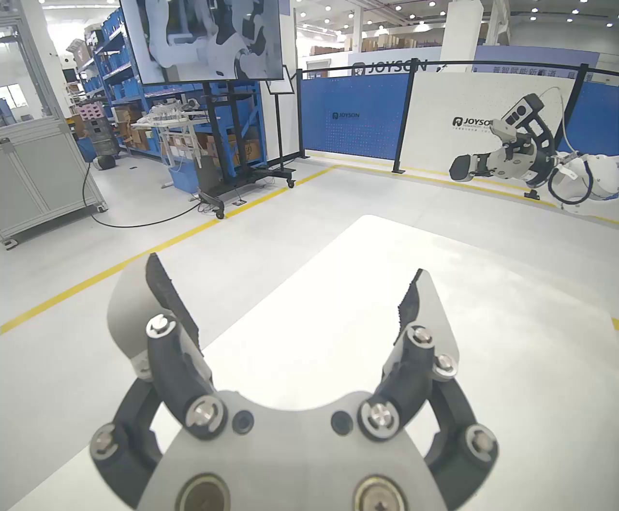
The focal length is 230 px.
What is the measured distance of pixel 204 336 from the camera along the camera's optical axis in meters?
1.12

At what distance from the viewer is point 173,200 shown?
100.62 inches

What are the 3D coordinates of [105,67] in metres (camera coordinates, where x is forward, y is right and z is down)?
(3.803, -3.436, -3.469)

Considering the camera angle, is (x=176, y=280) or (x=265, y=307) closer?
(x=265, y=307)

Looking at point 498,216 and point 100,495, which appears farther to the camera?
point 498,216

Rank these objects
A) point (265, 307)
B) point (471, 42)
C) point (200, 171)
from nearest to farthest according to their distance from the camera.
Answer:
point (265, 307) → point (200, 171) → point (471, 42)

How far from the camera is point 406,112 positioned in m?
2.52

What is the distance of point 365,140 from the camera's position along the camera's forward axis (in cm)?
299.0

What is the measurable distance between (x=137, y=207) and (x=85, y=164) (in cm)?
62.4

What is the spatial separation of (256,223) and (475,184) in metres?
2.43

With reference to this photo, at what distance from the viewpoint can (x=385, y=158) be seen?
295.5 cm

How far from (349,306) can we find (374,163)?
3.18 meters

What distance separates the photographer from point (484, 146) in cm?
224.7

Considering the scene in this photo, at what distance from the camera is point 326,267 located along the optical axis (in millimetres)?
535

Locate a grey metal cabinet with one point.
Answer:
(34,180)

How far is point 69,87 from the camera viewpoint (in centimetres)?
431.4

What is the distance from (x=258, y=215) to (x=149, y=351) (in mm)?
2142

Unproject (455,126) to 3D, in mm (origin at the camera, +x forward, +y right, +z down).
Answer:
(2315, 1668, -1397)

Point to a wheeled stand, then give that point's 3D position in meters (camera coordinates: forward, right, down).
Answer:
[233,123], at (2.256, -0.613, -1.355)
